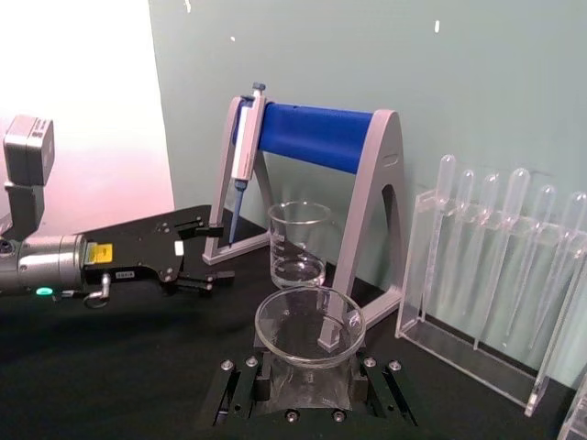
The camera is separated from the surface at 422,291 by 17.7 inches.
The camera is separated from the surface at 494,55 by 14.2 inches.
The camera is separated from the surface at 548,167 by 13.8 inches.
